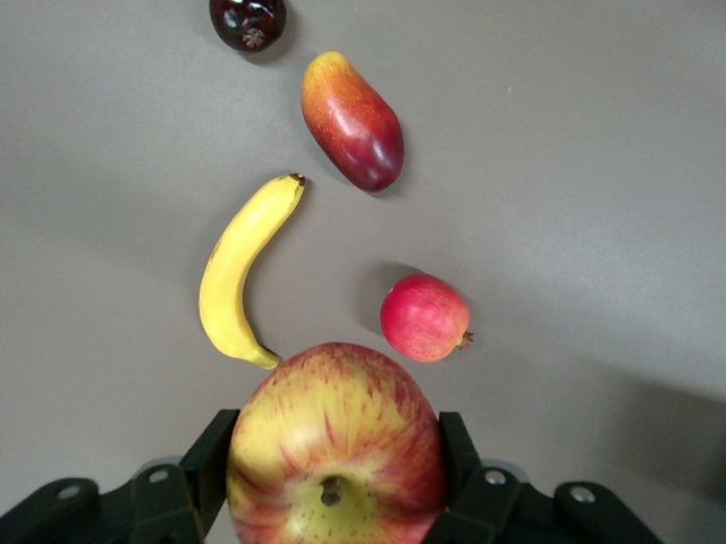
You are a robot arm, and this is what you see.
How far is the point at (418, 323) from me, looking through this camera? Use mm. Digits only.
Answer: 370
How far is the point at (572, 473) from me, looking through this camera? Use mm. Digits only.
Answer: 474
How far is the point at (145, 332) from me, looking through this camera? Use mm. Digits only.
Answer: 444
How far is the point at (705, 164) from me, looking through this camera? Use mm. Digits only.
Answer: 410
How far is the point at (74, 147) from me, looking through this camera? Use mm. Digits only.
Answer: 409
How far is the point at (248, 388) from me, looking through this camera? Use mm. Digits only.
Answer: 455
